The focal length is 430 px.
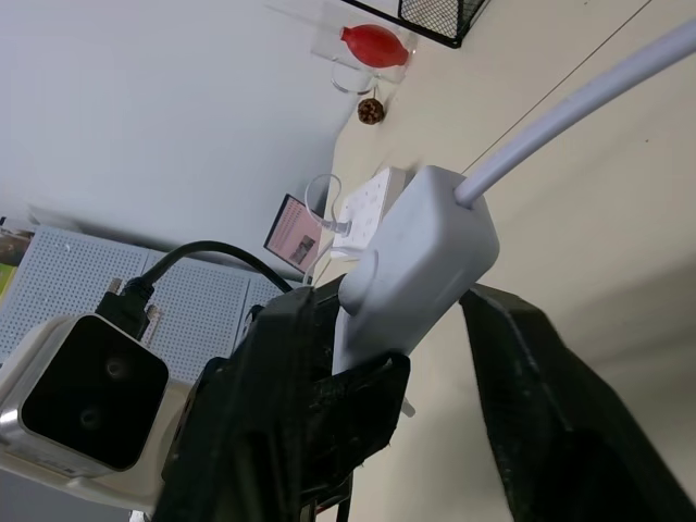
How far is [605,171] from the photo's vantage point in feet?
0.671

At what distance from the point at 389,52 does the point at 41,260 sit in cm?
125.2

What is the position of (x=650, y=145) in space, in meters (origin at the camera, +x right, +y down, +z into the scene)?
(0.134, -0.050, 0.184)

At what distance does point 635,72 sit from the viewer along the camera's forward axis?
0.212ft

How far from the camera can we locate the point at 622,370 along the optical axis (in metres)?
0.169

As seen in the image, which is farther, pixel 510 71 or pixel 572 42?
pixel 510 71

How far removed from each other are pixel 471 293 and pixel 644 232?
130mm

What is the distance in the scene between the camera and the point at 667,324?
0.515 ft

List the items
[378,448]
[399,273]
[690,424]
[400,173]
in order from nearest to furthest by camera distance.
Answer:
[399,273], [378,448], [690,424], [400,173]

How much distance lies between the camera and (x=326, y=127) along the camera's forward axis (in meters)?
0.843

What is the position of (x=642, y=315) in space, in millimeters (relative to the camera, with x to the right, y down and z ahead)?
(118, 22, 167)

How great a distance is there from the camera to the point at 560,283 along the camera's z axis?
0.213 m

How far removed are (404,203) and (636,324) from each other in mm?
136

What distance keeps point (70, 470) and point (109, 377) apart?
3.0 cm

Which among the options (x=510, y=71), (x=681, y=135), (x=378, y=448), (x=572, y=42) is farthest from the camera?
(x=510, y=71)

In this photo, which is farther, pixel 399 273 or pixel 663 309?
pixel 663 309

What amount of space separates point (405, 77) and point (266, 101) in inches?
13.49

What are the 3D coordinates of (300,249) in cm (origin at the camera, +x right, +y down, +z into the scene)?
(-9.8, -2.7, 101.6)

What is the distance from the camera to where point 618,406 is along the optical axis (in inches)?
2.54

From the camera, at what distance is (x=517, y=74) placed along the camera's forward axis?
0.306 meters

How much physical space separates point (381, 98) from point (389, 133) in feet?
0.352

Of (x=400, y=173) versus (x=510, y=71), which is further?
(x=400, y=173)

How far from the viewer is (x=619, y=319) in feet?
0.578
